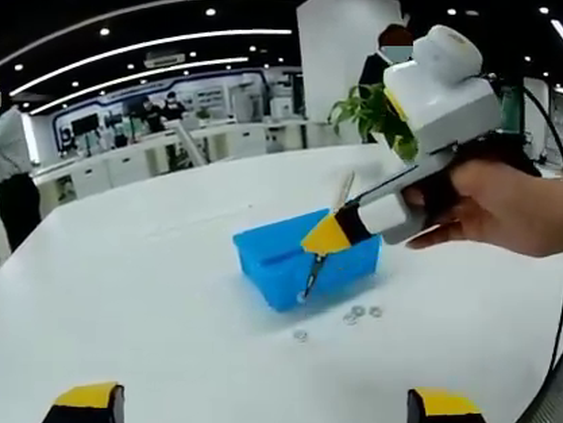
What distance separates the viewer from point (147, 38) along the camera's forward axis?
370.2 centimetres

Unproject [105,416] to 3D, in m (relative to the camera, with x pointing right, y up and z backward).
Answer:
(-0.054, -0.062, -0.058)

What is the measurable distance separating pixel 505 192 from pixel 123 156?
278.4cm

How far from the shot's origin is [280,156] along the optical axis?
1150 mm

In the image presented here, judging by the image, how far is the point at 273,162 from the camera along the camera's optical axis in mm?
1041

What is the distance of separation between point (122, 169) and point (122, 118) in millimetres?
3084

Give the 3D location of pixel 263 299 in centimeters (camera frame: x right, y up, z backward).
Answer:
(-2.1, -10.5, -32.9)

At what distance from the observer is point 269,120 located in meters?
3.355

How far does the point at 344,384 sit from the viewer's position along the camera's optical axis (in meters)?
0.209

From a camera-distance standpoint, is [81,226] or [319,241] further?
[81,226]

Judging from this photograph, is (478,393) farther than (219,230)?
No

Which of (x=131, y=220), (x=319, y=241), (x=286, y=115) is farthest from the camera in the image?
(x=286, y=115)

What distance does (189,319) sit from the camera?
0.300 m

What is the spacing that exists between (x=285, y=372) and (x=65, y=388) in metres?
0.240

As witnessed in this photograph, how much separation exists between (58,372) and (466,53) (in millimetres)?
460

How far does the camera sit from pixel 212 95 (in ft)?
16.166

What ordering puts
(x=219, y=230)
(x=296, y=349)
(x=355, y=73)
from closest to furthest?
(x=296, y=349) < (x=219, y=230) < (x=355, y=73)

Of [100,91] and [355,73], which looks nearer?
[355,73]

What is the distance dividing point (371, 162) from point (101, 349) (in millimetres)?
951

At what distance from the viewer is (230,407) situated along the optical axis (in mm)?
193

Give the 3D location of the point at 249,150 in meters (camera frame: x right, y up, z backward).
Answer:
(-0.318, 0.614, -2.803)

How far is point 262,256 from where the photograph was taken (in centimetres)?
39.8

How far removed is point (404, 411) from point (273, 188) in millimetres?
619
